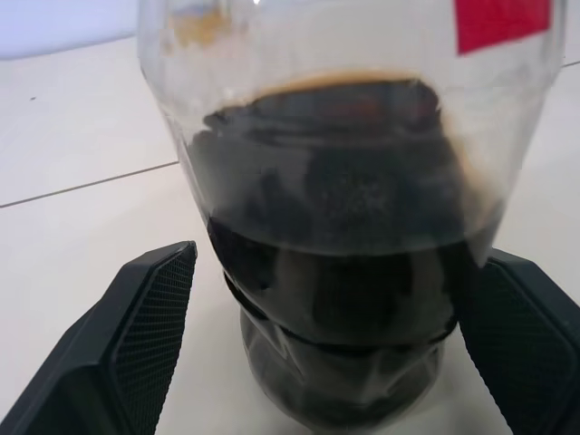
depth reading for the spot at pixel [178, 248] ... 0.09 m
the spot at pixel [502, 372] range from camera ... 0.07 m
range offset the spot at pixel [249, 343] behind the spot at pixel [294, 326] ... 0.05 m
depth to the spot at pixel [348, 407] ... 0.08 m
the spot at pixel [359, 380] distance from lens ... 0.07 m
